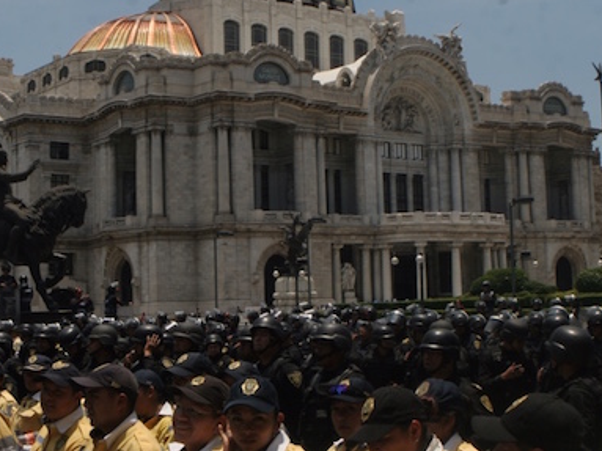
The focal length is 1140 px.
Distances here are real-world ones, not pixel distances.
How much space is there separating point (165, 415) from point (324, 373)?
2558mm

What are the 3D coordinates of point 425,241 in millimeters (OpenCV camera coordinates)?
(7228, 906, 66532)

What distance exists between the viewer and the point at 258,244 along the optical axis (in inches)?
2505

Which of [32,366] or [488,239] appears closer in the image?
[32,366]

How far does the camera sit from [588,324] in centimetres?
1402

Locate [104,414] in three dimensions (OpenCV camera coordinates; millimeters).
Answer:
(-1241, 1190, 7182)

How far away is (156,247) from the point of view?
63291 mm

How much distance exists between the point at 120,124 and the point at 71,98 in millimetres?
6840

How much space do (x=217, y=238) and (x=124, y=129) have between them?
8853mm

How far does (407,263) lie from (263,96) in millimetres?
14826

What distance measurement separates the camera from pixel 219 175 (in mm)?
63886

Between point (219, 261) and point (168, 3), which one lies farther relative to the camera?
point (168, 3)

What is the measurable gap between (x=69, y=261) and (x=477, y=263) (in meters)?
24.7

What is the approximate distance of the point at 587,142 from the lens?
8023 cm

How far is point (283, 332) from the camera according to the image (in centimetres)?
1333

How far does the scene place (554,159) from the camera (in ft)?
263

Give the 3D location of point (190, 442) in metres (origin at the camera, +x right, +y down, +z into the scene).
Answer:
(-0.62, 1.23, 6.46)

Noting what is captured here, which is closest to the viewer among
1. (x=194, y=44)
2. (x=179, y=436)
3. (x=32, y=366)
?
(x=179, y=436)

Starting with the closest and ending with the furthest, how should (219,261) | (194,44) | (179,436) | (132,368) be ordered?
1. (179,436)
2. (132,368)
3. (219,261)
4. (194,44)

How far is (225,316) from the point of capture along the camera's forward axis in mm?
28458

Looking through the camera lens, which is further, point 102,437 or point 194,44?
point 194,44

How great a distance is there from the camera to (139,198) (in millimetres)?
64968

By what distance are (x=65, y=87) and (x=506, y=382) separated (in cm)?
6433
